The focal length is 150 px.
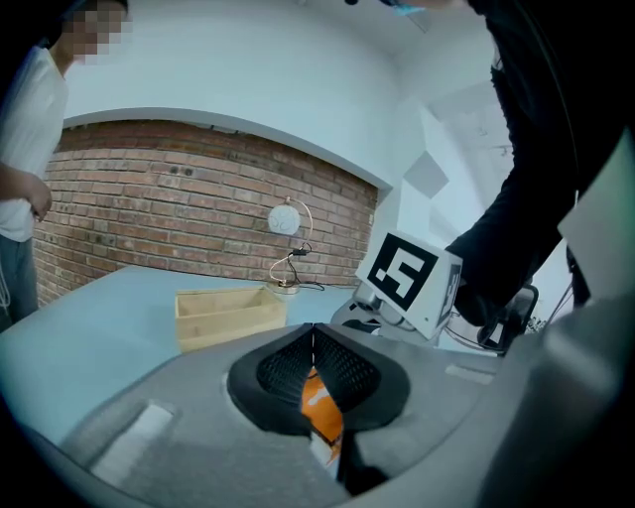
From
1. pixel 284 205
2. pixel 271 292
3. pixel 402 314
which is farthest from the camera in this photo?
pixel 284 205

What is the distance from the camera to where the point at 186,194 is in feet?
1.642

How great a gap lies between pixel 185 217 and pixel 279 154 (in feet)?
1.735

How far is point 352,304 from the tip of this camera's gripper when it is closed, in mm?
90

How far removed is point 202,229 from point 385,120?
1255mm

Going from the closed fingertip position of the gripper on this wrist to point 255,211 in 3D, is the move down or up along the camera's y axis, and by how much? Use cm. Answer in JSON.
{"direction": "up", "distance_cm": 24.6}

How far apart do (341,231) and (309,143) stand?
507 millimetres

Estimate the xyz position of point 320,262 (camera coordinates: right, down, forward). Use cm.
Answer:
(3.1, 5.2, 84.5)

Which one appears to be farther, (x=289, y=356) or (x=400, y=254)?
(x=400, y=254)

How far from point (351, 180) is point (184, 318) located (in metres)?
0.980

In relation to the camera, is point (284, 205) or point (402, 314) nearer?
point (402, 314)

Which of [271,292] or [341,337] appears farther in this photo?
[271,292]

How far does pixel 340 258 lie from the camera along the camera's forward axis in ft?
2.966

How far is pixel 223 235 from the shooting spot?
1.977ft

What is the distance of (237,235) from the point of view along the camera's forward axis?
63.0 cm

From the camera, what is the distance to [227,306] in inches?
13.58

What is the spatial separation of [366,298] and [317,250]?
693 mm

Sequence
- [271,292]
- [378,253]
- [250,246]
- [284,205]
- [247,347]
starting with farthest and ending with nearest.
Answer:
[250,246] > [284,205] > [271,292] > [378,253] > [247,347]

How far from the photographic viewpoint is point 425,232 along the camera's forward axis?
0.947m

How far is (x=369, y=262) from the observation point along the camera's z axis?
14.3 cm

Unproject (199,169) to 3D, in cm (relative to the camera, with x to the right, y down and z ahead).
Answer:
(-50.8, -37.1, 50.8)

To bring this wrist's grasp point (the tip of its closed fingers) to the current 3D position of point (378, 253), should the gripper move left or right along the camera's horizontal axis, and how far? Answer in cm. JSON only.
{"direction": "right", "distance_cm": 5.2}

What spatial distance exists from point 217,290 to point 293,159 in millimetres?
688

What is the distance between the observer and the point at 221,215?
1.925 feet

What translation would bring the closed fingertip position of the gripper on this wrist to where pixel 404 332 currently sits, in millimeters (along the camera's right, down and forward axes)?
(76, 22, 9)

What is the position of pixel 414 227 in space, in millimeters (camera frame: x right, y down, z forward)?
(656, -171, 880)

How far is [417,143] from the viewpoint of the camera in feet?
2.179
